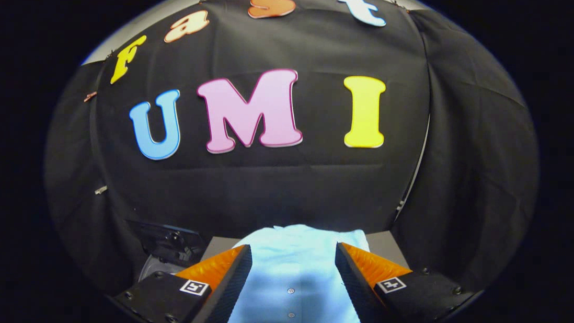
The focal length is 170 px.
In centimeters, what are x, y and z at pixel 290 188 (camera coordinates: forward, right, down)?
(65.3, 1.3, 12.1)

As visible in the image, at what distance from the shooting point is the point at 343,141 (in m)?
0.584

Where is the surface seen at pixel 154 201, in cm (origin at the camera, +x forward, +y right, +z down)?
(69.0, -71.5, 22.2)

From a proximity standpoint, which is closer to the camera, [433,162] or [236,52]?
[236,52]

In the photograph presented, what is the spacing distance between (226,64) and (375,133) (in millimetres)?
614

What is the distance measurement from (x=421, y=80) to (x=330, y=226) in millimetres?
879

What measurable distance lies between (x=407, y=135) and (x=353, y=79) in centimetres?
33.8

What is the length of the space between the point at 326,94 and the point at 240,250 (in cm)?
55.7

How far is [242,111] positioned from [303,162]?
30.3 centimetres

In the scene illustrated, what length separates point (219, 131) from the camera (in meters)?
0.582

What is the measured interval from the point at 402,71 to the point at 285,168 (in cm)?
65.6

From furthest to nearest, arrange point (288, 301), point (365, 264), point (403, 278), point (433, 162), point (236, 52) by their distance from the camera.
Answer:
point (433, 162) → point (236, 52) → point (288, 301) → point (365, 264) → point (403, 278)

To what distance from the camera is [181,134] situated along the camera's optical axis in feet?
1.903

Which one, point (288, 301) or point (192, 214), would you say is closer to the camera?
point (288, 301)

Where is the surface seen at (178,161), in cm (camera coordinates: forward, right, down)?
(61.9, -45.9, -1.1)

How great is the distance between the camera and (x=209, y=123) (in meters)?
0.569

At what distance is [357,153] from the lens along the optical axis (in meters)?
0.599

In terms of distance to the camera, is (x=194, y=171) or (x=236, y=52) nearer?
(x=236, y=52)

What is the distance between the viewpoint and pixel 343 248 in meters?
0.125

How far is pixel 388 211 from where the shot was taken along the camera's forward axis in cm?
71.3

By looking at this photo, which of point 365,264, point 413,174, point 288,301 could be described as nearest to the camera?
point 365,264

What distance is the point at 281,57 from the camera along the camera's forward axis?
1.582ft

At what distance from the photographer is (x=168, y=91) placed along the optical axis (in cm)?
51.2
